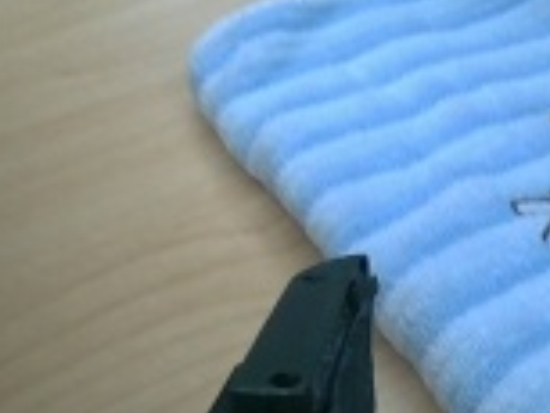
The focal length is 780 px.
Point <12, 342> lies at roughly 219 mm from the camera.
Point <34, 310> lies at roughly 226 mm from the camera.
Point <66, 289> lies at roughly 231 mm from the camera.
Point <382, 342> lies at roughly 202 mm from the camera.
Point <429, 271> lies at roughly 190 mm from the camera.
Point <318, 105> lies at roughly 245 mm from the camera.
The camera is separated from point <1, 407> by 205 mm.
